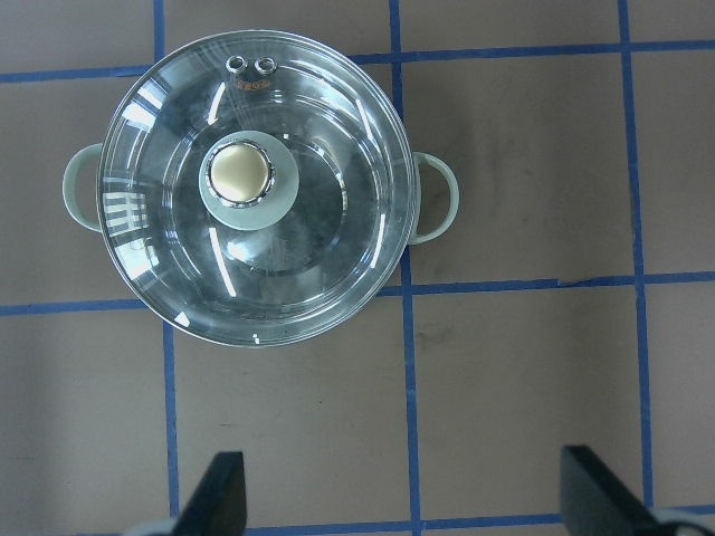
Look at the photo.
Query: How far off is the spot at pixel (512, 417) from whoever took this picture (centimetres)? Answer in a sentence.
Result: The spot at pixel (512, 417) has a depth from the camera of 53 cm.
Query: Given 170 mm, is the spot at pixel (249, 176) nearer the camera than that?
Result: No.
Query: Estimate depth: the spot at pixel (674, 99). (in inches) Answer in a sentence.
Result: Relative to the camera, the spot at pixel (674, 99) sits at a depth of 21 in.
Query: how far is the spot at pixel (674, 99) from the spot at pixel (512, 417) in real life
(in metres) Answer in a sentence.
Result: As the crow flies, the spot at pixel (512, 417) to the spot at pixel (674, 99) is 0.37 m.
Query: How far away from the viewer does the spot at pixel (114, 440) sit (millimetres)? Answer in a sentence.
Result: In this image, the depth of the spot at pixel (114, 440) is roughly 526 mm.
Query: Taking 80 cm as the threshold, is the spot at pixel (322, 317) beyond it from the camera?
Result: No.
